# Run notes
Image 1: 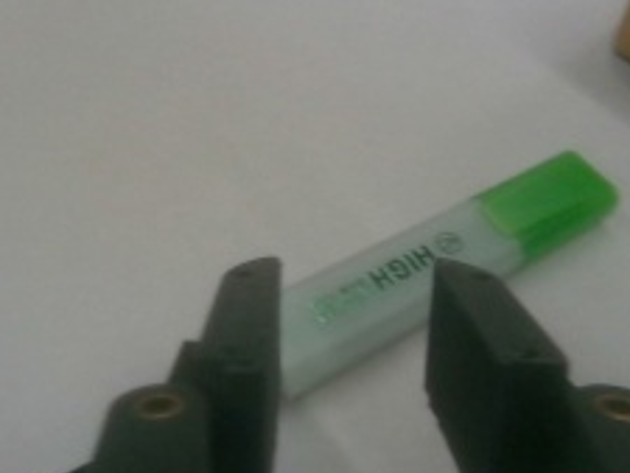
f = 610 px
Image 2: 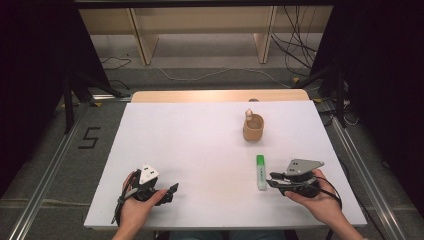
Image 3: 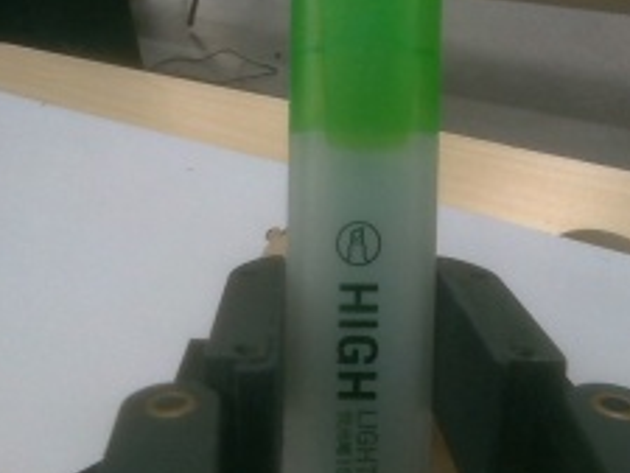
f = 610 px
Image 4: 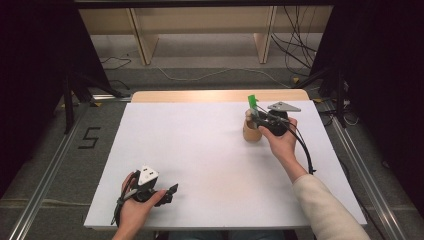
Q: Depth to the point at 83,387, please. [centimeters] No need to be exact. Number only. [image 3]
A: 23
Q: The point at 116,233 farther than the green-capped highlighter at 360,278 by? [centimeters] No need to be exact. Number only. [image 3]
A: 21
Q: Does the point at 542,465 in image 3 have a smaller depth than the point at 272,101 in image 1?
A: yep
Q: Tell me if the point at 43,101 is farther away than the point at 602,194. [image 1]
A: yep
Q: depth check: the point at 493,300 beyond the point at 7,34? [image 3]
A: nope
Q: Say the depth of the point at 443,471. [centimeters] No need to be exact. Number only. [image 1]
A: 15
